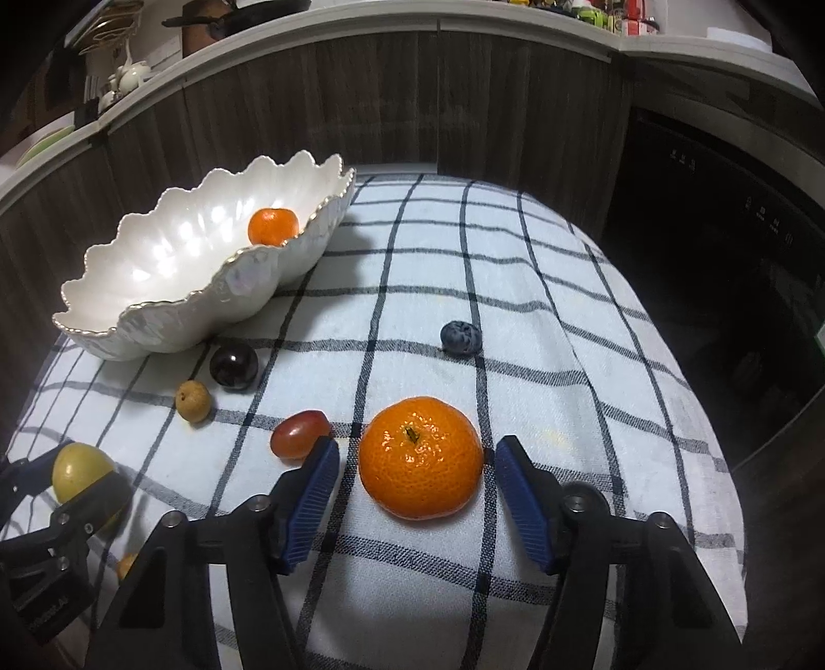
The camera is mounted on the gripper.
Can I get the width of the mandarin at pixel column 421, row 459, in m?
0.045 m.
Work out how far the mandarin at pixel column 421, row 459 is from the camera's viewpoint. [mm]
99 mm.
